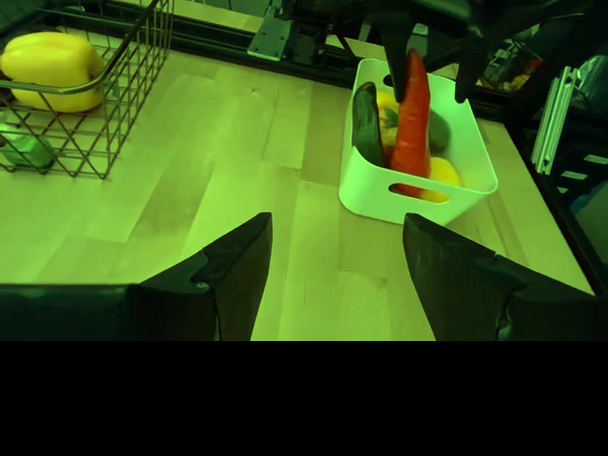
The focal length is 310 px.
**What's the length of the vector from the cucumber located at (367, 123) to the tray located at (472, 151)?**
0.124 metres

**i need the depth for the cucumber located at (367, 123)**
0.304 metres

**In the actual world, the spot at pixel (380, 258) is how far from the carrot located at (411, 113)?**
0.142 metres

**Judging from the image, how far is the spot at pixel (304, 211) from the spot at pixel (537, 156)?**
0.374 metres

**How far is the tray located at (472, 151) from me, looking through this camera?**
0.329 metres

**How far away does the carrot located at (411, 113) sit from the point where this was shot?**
0.265 metres

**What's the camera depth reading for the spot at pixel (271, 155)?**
0.362 metres

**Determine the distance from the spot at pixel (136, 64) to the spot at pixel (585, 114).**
0.722 metres

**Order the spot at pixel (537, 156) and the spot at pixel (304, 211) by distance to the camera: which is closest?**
the spot at pixel (304, 211)

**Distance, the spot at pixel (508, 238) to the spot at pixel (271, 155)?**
0.289 metres

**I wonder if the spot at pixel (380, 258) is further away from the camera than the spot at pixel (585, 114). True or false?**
false

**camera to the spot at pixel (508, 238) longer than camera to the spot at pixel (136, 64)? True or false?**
false

